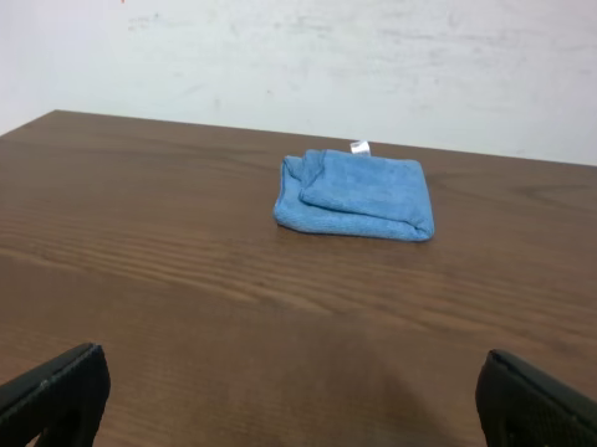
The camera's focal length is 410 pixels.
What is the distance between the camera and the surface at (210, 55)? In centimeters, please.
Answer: 61.2
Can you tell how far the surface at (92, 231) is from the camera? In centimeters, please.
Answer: 40.2
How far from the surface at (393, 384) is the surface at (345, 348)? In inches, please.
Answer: 1.6
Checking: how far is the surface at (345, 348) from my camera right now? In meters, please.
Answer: 0.293
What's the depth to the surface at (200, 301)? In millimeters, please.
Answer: 326
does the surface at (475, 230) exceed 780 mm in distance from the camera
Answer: nope
